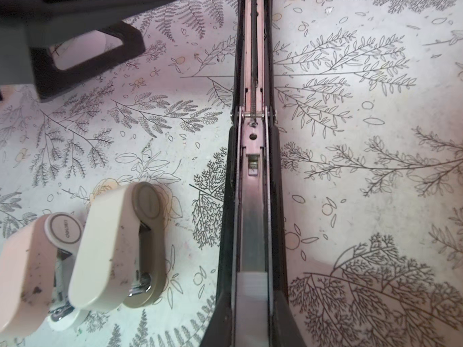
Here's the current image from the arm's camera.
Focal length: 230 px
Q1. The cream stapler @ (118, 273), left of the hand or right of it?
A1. Left.

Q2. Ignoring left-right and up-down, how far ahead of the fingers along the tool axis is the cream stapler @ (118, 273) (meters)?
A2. 0.016m.

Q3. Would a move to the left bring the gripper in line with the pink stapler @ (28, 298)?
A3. Yep.

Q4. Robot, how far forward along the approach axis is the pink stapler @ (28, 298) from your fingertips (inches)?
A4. 0.6in.

